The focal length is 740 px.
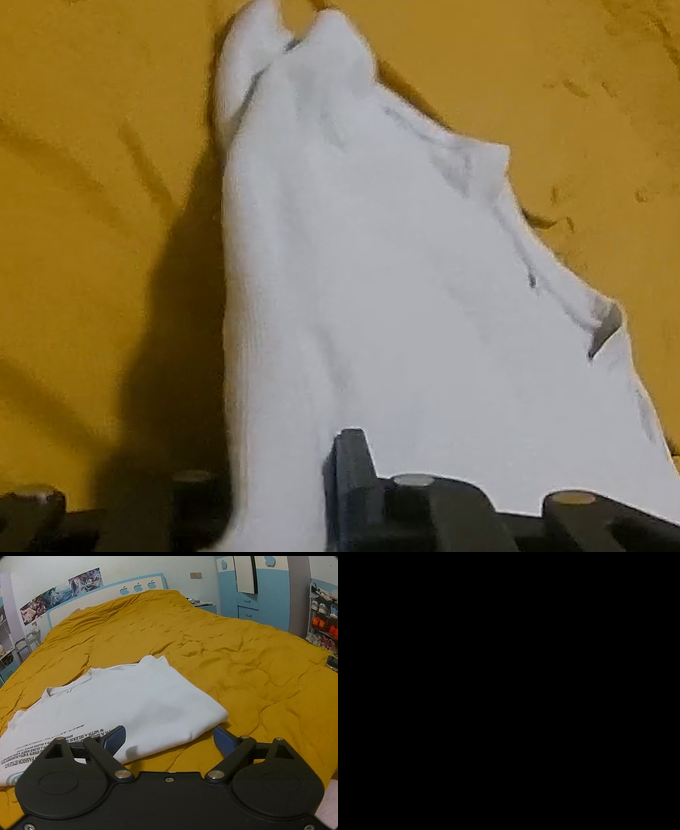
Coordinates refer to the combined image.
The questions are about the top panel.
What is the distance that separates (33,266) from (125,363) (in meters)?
0.030

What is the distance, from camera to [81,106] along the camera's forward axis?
179mm

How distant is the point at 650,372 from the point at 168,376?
1.569ft

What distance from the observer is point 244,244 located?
18.5cm

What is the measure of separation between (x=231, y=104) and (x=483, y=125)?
10.13 inches

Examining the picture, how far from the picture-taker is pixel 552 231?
484 millimetres

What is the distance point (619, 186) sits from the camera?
0.743 meters

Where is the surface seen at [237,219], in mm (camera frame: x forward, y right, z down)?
(190, -26, -14)

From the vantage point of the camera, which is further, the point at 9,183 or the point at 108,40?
the point at 108,40

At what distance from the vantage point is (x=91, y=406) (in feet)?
0.487

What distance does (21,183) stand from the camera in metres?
0.154

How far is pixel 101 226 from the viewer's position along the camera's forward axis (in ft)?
0.559

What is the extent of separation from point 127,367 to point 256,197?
59mm

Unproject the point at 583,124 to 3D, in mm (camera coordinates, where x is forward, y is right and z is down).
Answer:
(731, 256, -158)

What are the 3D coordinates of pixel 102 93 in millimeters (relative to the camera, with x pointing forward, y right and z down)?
(189, -65, -49)

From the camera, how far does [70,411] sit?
14.3 cm

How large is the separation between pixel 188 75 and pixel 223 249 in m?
0.064

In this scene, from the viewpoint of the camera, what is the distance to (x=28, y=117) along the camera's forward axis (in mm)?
163

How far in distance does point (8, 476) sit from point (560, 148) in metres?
0.551
